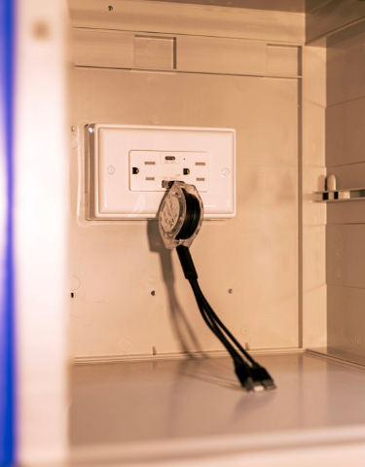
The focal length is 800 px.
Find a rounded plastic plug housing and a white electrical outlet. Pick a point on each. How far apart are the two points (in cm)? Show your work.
Rounded plastic plug housing: pixel (177, 214), depth ≈ 63.9 cm
White electrical outlet: pixel (157, 162), depth ≈ 67.4 cm
Difference in the image plane ≈ 4.7 cm
Depth difference = 67.4 - 63.9 = 3.5 cm
Distance = √(difference in the image plane² + depth difference²) = √(4.7² + 3.5²) = 5.9 cm
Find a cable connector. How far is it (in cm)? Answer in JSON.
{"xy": [244, 376], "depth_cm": 57.5}
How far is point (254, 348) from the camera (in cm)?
71.3
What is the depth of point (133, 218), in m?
0.674
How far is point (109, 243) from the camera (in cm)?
68.8
